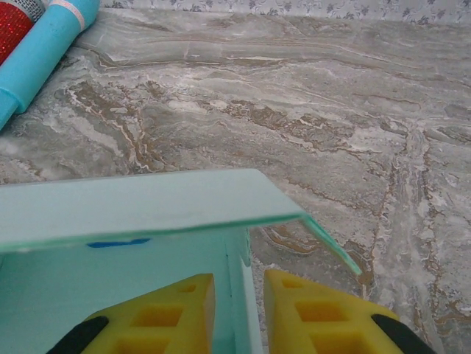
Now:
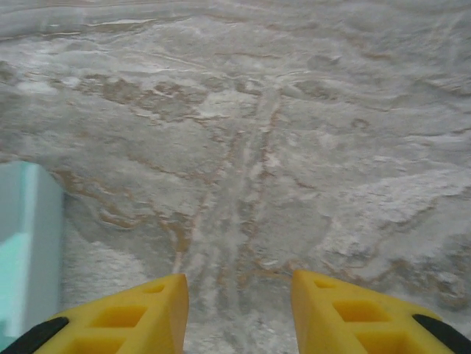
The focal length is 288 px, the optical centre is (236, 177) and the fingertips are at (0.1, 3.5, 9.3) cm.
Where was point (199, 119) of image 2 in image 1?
[352, 152]
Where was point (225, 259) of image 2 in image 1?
[416, 299]
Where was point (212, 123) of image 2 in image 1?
[366, 157]
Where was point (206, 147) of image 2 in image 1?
[366, 179]
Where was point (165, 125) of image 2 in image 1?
[320, 154]
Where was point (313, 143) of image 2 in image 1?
out of view
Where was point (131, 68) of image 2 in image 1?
[274, 98]
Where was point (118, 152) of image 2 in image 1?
[278, 174]
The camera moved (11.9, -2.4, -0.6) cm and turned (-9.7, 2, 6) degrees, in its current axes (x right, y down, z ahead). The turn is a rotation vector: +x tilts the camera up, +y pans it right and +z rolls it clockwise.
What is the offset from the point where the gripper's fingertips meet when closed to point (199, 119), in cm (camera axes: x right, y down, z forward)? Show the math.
In image 1: (352, 152)
Lens distortion: small
Corrected for the turn = (352, 152) rotated by (9.7, -2, -6) degrees = (338, 91)
Disparity in x = 338 - 199 = 139 px
Pixels from centre = 338 - 236 = 102 px
Depth = (focal length * move right - pixels from centre * move ahead) / disparity = (288 * 11.9 - 102 * (-0.6)) / 139 = (3427.2 - (-61.2)) / 139 = 3488.4 / 139 = 25.1 cm
Right of the camera = (x - centre x) * depth / focal length = (199 - 236) * 25.1 / 288 = -3.2 cm
Down from the camera = (y - centre y) * depth / focal length = (119 - 177) * 25.1 / 288 = -5.1 cm
Offset = (right, down, depth) - fingertips = (-3.2, -5.1, 25.1) - (0.1, 3.5, 9.3) = (-3.3, -8.6, 15.8) cm
If I closed now, would that point be between the fingertips? no
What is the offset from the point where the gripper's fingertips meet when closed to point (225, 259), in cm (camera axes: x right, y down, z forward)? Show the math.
In image 1: (416, 299)
Lens distortion: small
Corrected for the turn = (416, 299) rotated by (9.7, -2, -6) degrees = (403, 226)
Disparity in x = 403 - 225 = 178 px
Pixels from centre = 403 - 236 = 167 px
Depth = (focal length * move right - pixels from centre * move ahead) / disparity = (288 * 11.9 - 167 * (-0.6)) / 178 = (3427.2 - (-100.2)) / 178 = 3527.4 / 178 = 19.8 cm
Right of the camera = (x - centre x) * depth / focal length = (225 - 236) * 19.8 / 288 = -0.8 cm
Down from the camera = (y - centre y) * depth / focal length = (259 - 177) * 19.8 / 288 = 5.6 cm
Offset = (right, down, depth) - fingertips = (-0.8, 5.6, 19.8) - (0.1, 3.5, 9.3) = (-0.9, 2.1, 10.5) cm
If I closed now, would that point be between the fingertips? no
